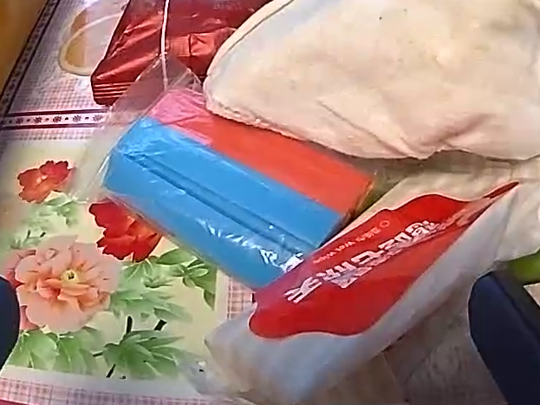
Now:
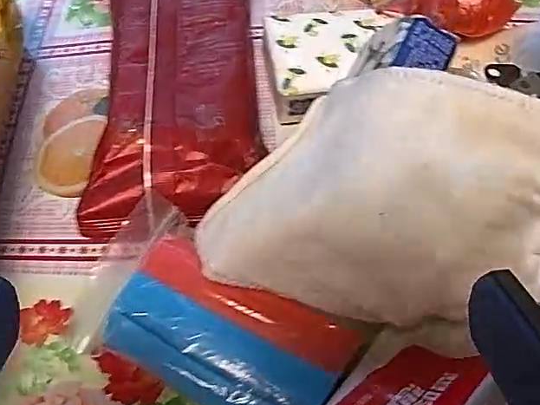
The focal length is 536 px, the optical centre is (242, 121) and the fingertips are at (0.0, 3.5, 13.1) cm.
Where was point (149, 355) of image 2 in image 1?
[146, 194]
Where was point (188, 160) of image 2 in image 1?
[204, 26]
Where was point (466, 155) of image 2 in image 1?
out of view
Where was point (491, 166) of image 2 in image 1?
out of view
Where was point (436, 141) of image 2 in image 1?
out of view
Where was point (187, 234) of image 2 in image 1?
[198, 85]
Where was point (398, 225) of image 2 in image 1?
[398, 28]
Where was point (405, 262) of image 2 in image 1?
[408, 68]
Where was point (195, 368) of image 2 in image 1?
[193, 205]
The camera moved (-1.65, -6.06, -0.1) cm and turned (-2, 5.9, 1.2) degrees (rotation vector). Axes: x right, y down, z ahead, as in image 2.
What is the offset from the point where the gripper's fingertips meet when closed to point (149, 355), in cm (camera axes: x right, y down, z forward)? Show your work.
Same point in image 1: (146, 194)
Lens distortion: too large to triangulate
Estimated depth ≈ 16.4 cm
Right of the camera ≈ -3.1 cm
Down from the camera ≈ 7.8 cm
Offset = (right, down, depth) − fingertips = (-3.1, 7.8, 16.4) − (0.0, 3.5, 13.1) = (-3.1, 4.3, 3.3) cm
Between the fingers? no
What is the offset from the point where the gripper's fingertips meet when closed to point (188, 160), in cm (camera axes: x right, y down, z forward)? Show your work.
Same point in image 1: (204, 26)
Lens distortion: small
Without the rotation = (204, 26) rotated by (2, -5.9, -1.2) degrees = (145, 7)
Shift in y = 7 − 160 = -153 px
Pixels from centre = 7 − 121 = -114 px
Depth = (focal length × move down − pixels from centre × move ahead) / shift = (536 × (-6.06) − (-114) × (-0.1)) / (-153) = (-3248.16 − 11.4) / (-153) = -3259.56 / (-153) = 21.3 cm
Right of the camera = (x − centre x) × depth / focal length = (188 − 242) × 21.3 / 536 = -2.1 cm
Down from the camera = (y − centre y) × depth / focal length = (160 − 121) × 21.3 / 536 = 1.5 cm
Offset = (right, down, depth) − fingertips = (-2.1, 1.5, 21.3) − (0.0, 3.5, 13.1) = (-2.1, -2.0, 8.2) cm
Between the fingers? no
